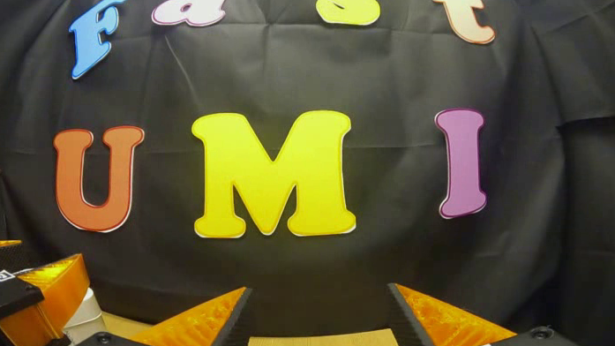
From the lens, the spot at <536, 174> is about 63.9 cm away.
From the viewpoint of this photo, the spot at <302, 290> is 60.0 cm away.
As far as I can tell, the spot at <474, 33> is 69.9 cm from the camera.
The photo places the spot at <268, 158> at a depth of 59.4 cm.
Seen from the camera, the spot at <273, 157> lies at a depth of 59.7 cm.
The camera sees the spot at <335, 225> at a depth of 59.4 cm.
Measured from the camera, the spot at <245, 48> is 63.8 cm away.
